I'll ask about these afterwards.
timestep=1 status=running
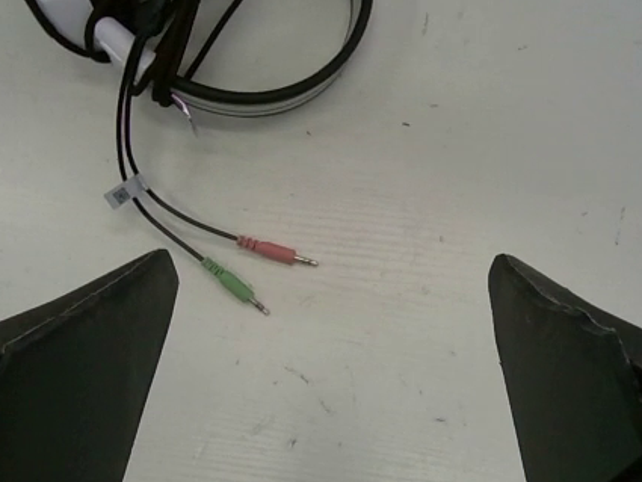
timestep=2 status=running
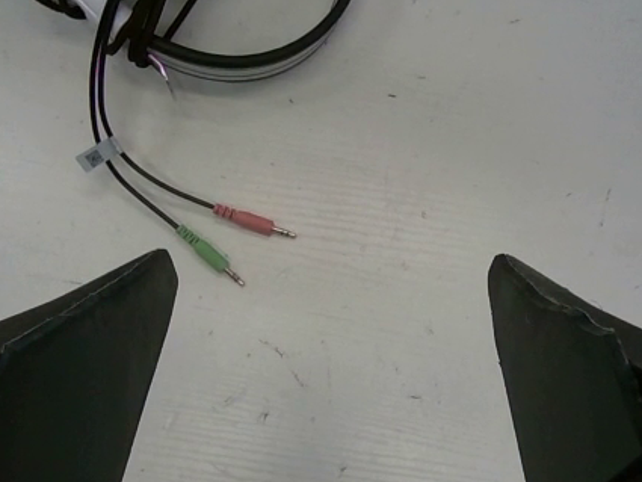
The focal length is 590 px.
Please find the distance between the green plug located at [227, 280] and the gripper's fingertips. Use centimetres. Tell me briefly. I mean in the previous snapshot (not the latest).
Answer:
Estimated at 20.4 centimeters.
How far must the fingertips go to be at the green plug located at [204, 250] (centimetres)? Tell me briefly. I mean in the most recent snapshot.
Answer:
roughly 19.8 centimeters
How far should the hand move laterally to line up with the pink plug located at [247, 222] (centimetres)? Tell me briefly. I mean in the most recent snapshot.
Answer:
Approximately 5.6 centimeters left.
